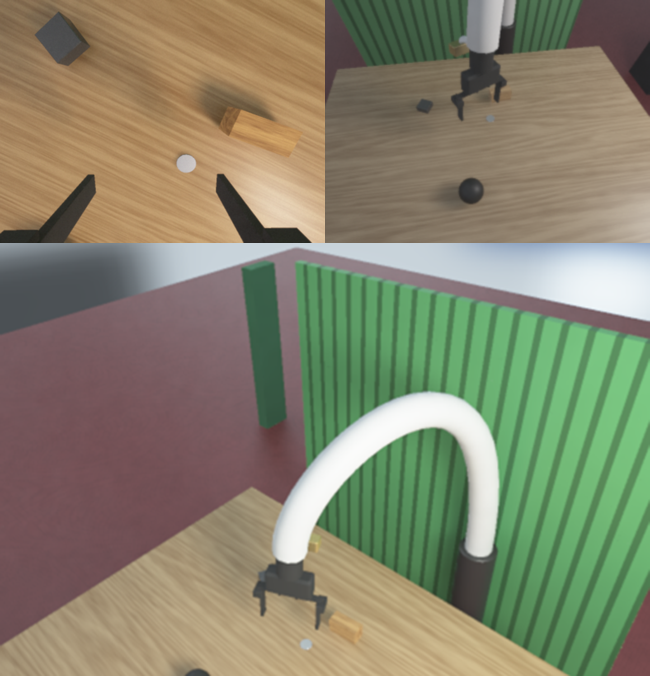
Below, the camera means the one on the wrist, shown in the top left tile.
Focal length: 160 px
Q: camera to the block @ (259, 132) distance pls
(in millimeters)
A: The block @ (259, 132) sits about 150 millimeters away.
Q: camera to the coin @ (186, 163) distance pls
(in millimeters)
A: The coin @ (186, 163) sits about 194 millimeters away.
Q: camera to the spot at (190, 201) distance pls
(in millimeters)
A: The spot at (190, 201) sits about 206 millimeters away.
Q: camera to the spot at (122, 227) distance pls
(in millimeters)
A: The spot at (122, 227) sits about 219 millimeters away.
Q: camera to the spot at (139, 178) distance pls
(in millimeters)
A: The spot at (139, 178) sits about 203 millimeters away.
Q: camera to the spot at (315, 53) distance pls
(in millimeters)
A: The spot at (315, 53) sits about 165 millimeters away.
